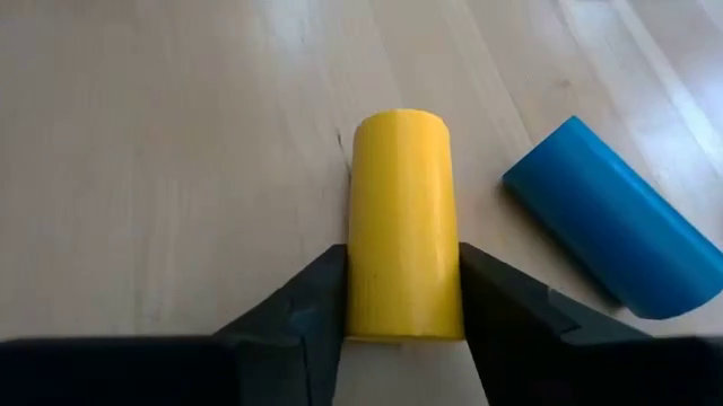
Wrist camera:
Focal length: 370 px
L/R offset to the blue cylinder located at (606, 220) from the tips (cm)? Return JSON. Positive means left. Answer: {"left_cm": -5.9}
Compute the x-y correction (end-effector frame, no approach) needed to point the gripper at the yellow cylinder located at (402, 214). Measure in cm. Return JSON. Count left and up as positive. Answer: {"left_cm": 0.0, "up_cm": 2.0}
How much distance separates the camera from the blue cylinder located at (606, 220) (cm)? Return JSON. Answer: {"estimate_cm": 10.2}
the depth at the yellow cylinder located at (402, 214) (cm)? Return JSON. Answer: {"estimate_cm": 9.1}
